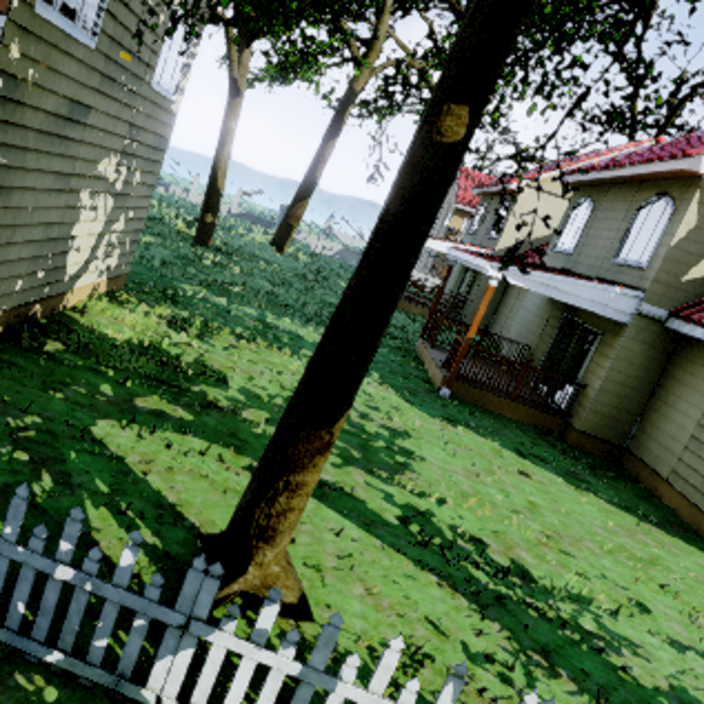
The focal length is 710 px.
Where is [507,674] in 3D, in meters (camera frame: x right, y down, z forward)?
(1.24, 2.73, 6.43)

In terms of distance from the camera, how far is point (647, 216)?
18.0 meters

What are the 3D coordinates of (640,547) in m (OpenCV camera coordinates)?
(4.08, 2.87, 11.54)

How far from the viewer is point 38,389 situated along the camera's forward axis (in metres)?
8.02

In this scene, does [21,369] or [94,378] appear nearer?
[21,369]

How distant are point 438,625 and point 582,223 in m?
17.5

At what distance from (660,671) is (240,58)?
2440cm

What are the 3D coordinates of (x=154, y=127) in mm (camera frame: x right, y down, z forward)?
(-3854, -4346, 13246)

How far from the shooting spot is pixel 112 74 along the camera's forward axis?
10137 millimetres

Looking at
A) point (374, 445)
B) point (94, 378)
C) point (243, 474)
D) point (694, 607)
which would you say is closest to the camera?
point (243, 474)

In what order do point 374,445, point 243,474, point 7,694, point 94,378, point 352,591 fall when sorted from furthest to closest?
point 374,445
point 94,378
point 243,474
point 352,591
point 7,694

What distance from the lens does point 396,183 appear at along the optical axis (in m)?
5.16

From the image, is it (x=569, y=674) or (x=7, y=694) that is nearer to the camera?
(x=7, y=694)

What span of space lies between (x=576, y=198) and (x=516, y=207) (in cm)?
765

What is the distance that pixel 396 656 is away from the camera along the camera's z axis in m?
4.20

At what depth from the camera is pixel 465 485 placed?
10995 millimetres

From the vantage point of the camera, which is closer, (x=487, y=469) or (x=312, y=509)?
(x=312, y=509)

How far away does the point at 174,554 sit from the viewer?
5920mm

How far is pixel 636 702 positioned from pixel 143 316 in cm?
1000

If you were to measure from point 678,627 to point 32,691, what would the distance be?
25.0 ft

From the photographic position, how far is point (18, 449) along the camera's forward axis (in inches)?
253

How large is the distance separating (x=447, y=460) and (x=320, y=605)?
610 cm

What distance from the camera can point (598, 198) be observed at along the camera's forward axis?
21.5 metres
